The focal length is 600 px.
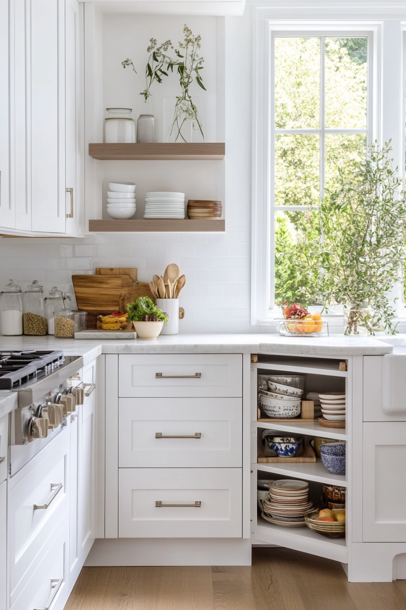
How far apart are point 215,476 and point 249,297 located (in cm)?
107

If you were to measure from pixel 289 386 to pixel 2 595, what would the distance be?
5.57ft

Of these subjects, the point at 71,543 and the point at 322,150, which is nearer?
the point at 71,543

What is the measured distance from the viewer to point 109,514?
2.63 m

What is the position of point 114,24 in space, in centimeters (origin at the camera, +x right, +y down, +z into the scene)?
(-47, -149, 319)

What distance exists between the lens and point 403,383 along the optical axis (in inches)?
98.2

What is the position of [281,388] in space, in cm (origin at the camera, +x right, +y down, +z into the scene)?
(37, 39, 280)

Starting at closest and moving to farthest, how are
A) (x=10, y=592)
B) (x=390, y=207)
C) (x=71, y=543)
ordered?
(x=10, y=592) < (x=71, y=543) < (x=390, y=207)

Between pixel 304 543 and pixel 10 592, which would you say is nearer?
pixel 10 592

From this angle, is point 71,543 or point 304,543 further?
point 304,543

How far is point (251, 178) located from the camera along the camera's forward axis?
3302 mm

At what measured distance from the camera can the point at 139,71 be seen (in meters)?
3.21

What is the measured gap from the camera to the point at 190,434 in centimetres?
265

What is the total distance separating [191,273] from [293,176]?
2.62ft

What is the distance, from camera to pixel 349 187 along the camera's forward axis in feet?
10.5

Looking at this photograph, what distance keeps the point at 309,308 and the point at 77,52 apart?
1798 millimetres

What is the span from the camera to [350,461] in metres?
2.56

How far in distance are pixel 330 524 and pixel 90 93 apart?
2.34 m

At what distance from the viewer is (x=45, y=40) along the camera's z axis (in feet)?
8.35

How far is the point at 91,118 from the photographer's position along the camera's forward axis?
9.90ft

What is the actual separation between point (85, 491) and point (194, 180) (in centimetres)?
169

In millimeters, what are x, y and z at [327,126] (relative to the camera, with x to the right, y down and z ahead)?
(701, -1007, 3390)

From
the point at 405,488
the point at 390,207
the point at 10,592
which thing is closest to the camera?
the point at 10,592
